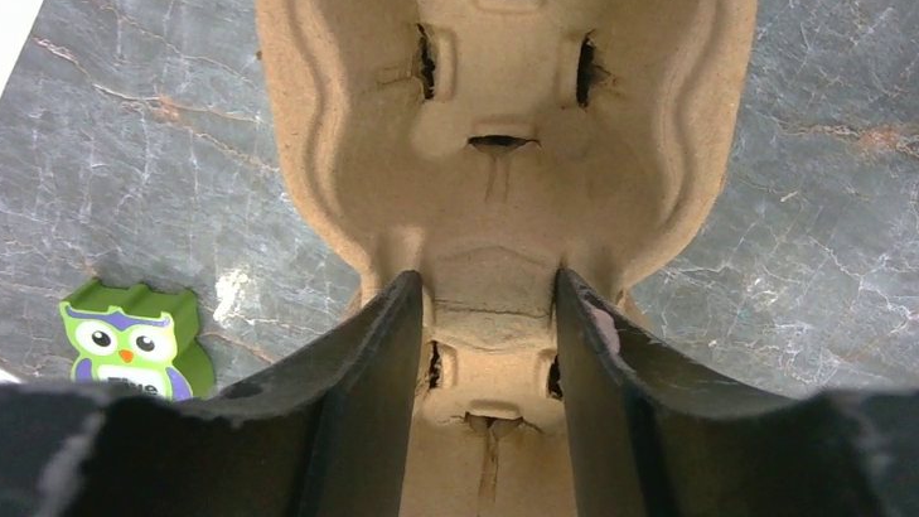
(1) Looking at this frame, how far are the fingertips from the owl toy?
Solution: 0.171 m
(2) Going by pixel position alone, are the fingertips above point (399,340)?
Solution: Yes
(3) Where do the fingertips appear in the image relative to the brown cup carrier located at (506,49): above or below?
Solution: Below
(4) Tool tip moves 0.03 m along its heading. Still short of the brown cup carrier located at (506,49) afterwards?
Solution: Yes
